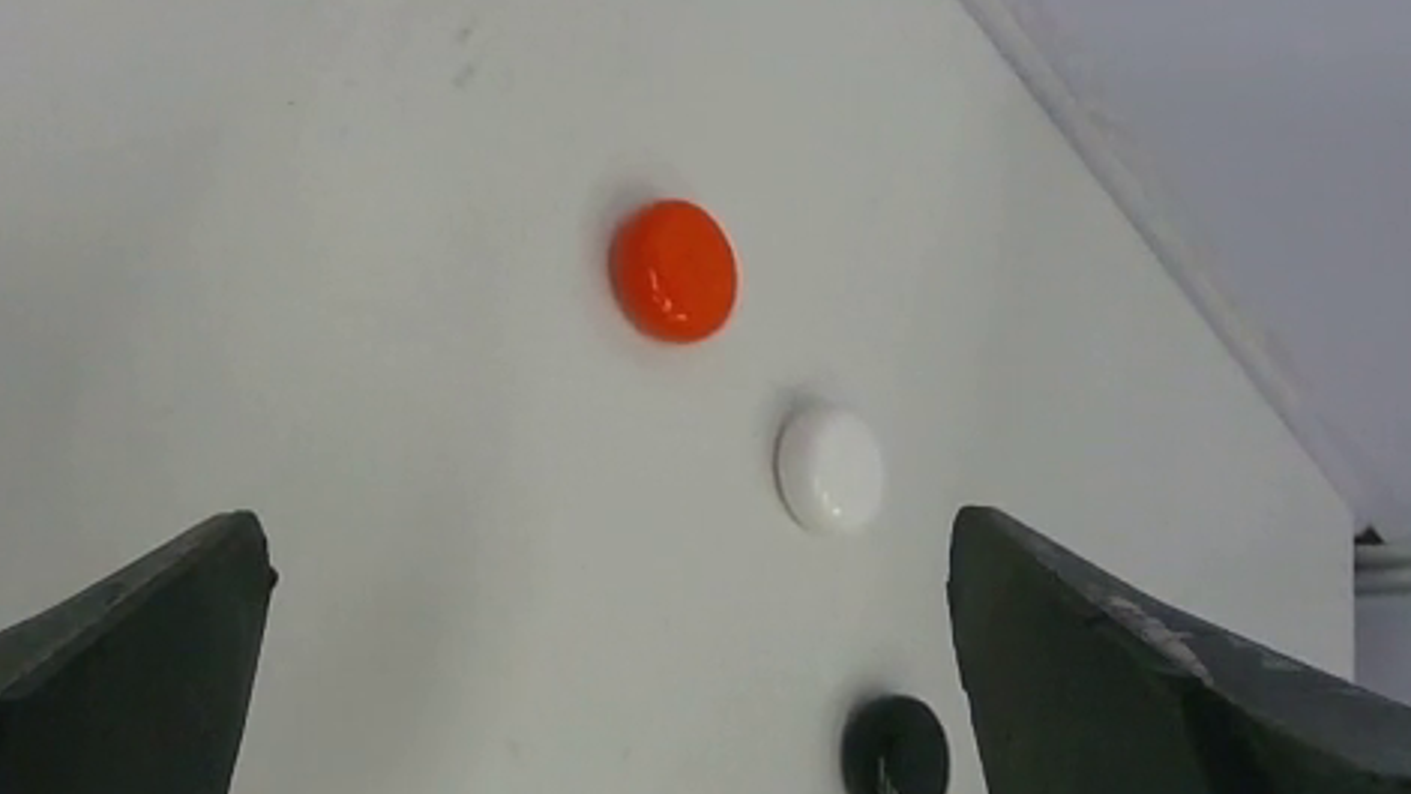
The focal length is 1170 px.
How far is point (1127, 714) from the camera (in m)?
0.10
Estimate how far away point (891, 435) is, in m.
0.48
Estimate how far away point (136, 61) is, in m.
0.29
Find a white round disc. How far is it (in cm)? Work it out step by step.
Pixel: (828, 450)
Opposite edges: (829, 405), (829, 531)
Size in pixels = 531 − 405 = 126 px
True size ≈ 4.6 cm
Distance = focal length × true size / size in pixels = 1170 × 4.6 / 126 = 42.7 cm
